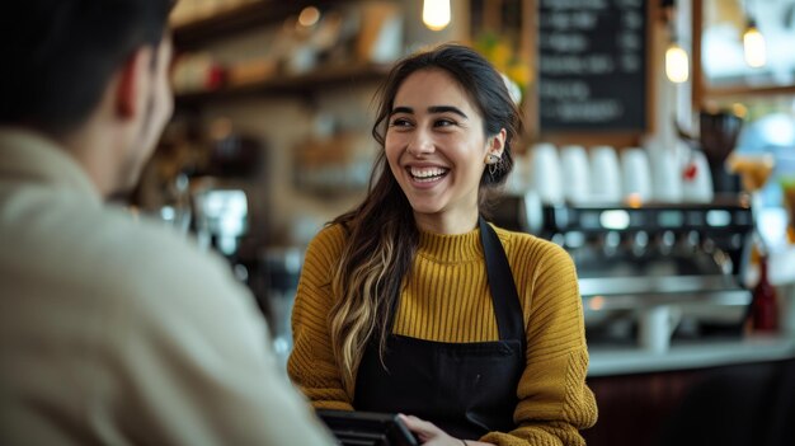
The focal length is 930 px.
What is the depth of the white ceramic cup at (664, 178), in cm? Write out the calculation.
Edge pixels: (664, 148), (668, 202)
Real size ≈ 21.1 cm
Size in pixels = √((668 - 664)² + (202 - 148)²) = 54 px
Distance from the camera = focal length · real size / size in pixels = 930 · 21.1 / 54 = 363.4 cm
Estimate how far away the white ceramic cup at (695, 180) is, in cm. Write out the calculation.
Edge pixels: (694, 150), (699, 203)
Real size ≈ 20.6 cm
Size in pixels = √((699 - 694)² + (203 - 150)²) = 53 px
Distance from the camera = focal length · real size / size in pixels = 930 · 20.6 / 53 = 361.5 cm
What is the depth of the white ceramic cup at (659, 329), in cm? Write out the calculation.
Edge pixels: (659, 305), (659, 353)
Real size ≈ 15.8 cm
Size in pixels = 353 - 305 = 48 px
Distance from the camera = focal length · real size / size in pixels = 930 · 15.8 / 48 = 306.1 cm
